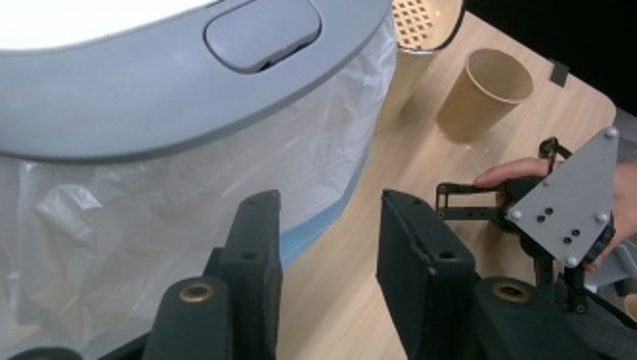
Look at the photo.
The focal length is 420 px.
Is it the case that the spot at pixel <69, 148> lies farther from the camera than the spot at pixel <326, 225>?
No
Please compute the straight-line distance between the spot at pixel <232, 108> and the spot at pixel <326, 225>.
About 3.8 inches apart.
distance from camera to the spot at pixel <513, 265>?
16.1 inches from the camera.
